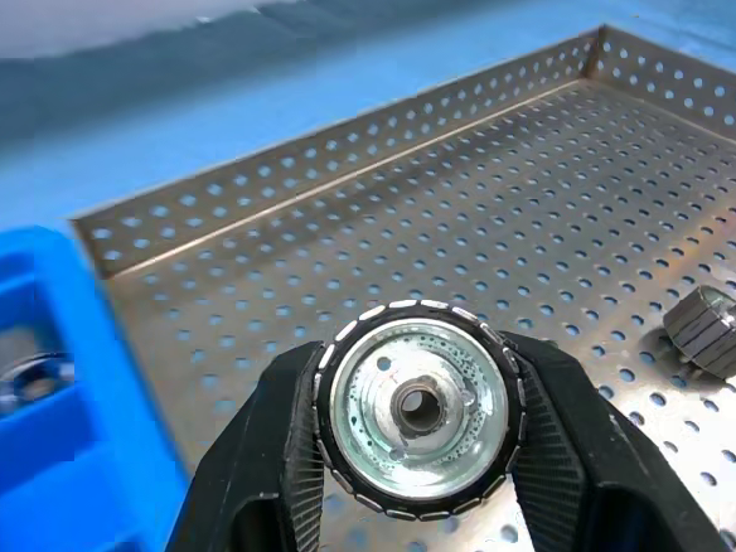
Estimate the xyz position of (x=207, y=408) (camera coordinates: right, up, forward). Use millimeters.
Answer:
(-67, -55, 204)

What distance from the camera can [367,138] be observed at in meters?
0.312

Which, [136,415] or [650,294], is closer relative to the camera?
[136,415]

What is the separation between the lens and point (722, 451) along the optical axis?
202 mm

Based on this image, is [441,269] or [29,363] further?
[441,269]

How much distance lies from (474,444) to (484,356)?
16 millimetres

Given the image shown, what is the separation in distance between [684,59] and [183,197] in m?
0.362

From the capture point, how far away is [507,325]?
9.46 inches

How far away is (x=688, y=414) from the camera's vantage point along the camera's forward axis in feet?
0.694

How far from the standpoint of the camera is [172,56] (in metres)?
0.446

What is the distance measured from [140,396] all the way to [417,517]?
9.6cm

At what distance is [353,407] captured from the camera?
0.298 feet

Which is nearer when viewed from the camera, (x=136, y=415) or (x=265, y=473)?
(x=265, y=473)

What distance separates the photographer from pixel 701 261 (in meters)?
0.272

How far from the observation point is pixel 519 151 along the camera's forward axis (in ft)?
1.118

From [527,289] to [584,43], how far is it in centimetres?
24.9

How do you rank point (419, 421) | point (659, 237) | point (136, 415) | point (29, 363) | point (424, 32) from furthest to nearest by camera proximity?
point (424, 32) > point (659, 237) > point (29, 363) > point (136, 415) > point (419, 421)

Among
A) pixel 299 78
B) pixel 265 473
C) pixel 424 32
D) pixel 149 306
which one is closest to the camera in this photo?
pixel 265 473

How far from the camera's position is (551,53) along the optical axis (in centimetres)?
38.0

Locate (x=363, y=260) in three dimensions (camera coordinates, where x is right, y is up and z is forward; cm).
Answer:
(-0.3, 0.8, 26.9)

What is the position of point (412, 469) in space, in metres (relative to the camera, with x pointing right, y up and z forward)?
(0.008, -0.034, 0.087)

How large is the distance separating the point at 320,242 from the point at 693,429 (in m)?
0.195

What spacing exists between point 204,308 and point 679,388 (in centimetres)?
22.1
